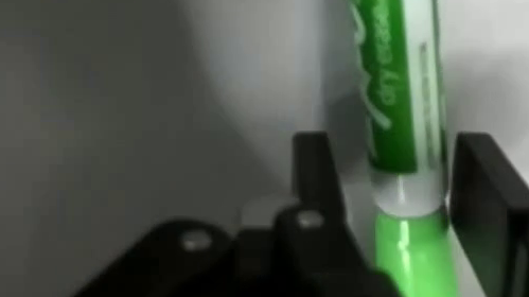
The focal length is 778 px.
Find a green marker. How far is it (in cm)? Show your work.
Position in the image: (395, 33)
Edges: (355, 36), (440, 32)
Apparent size = sqrt((440 - 355)**2 + (36 - 32)**2) = 85 px
Actual size ~ 1.7 cm
Distance = focal length * actual size / apparent size = 778 * 1.7 / 85 = 15.6 cm
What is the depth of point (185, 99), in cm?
16.8
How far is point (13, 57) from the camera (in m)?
0.125
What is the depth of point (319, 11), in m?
0.172
